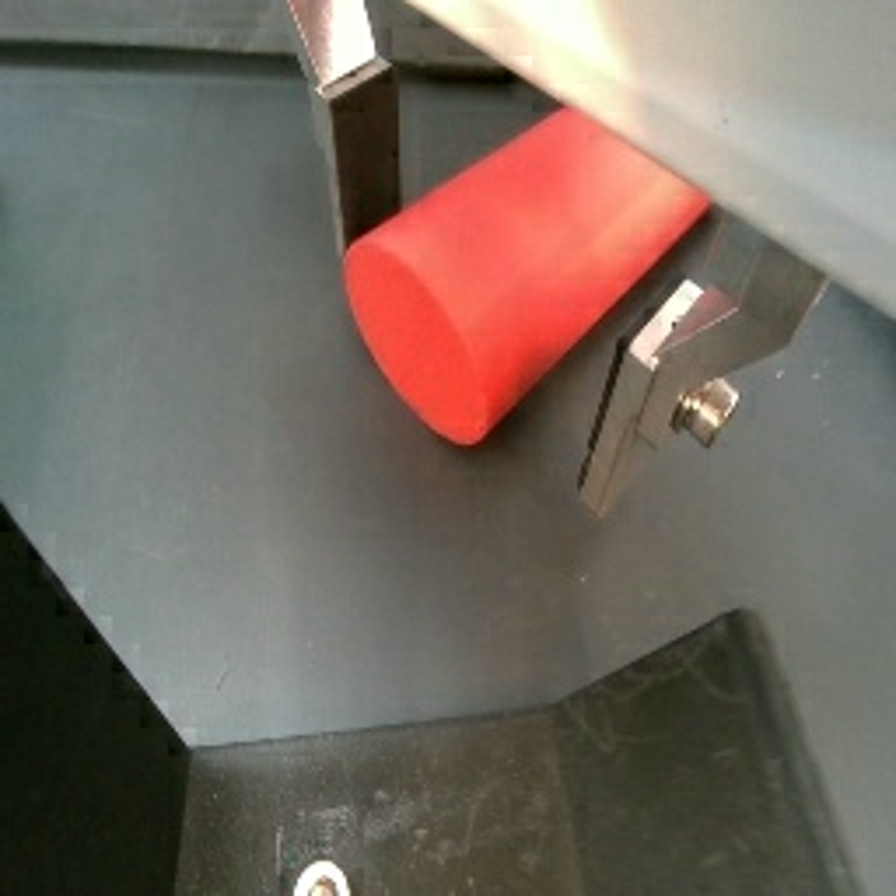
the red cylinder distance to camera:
12.5 cm
